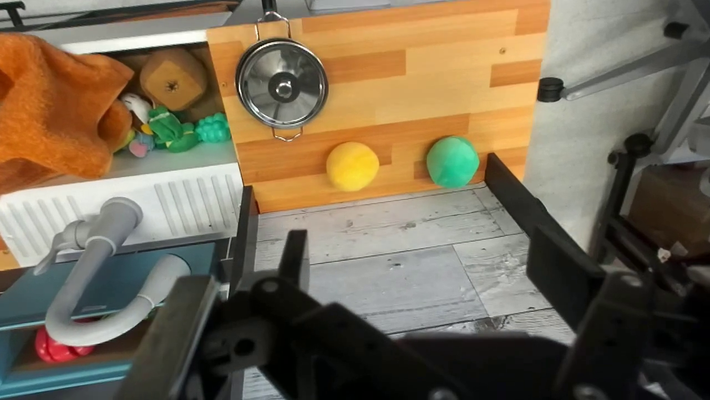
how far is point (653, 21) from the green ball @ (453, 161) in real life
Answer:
941 millimeters
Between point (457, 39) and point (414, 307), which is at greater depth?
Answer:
point (457, 39)
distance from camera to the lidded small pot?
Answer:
460 millimeters
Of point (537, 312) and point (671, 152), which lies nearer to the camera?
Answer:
point (537, 312)
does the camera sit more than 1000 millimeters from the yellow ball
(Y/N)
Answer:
N
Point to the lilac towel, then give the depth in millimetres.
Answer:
lilac towel not found
